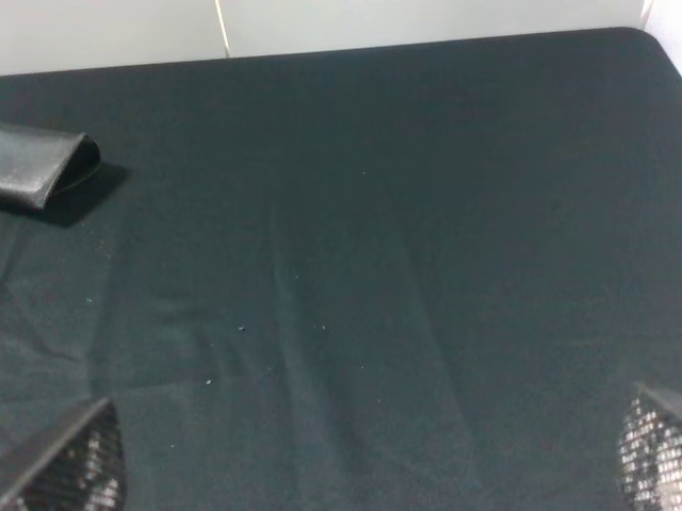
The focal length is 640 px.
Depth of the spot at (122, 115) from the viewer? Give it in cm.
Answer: 62
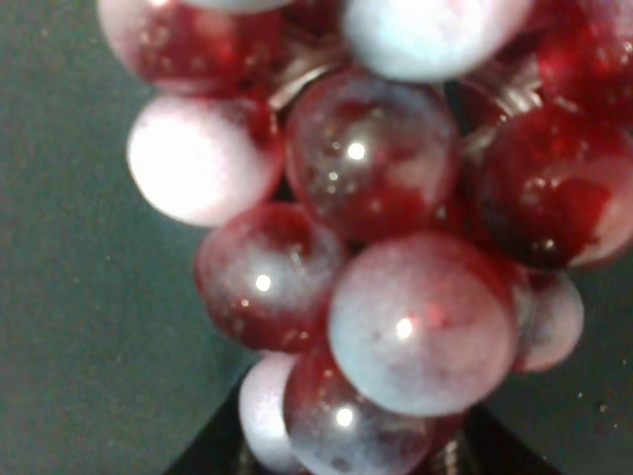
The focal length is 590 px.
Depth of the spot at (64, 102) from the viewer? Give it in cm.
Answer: 11
